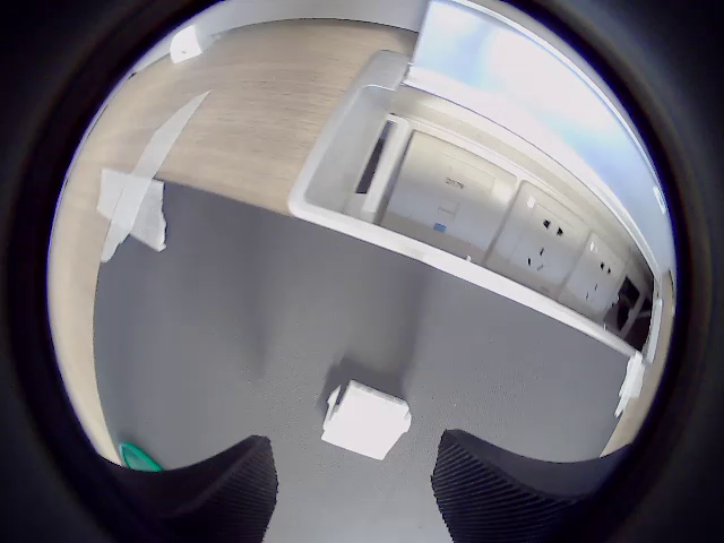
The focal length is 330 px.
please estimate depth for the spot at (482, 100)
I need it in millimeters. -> About 132 millimeters.
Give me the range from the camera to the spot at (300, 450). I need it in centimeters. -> It's roughly 11 centimeters from the lens.
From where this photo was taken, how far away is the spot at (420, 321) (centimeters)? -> I'd say 12 centimeters.
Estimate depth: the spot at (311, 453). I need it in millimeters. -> Somewhere near 110 millimeters.
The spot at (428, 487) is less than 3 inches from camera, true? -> No.
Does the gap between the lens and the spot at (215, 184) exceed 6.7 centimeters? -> Yes.
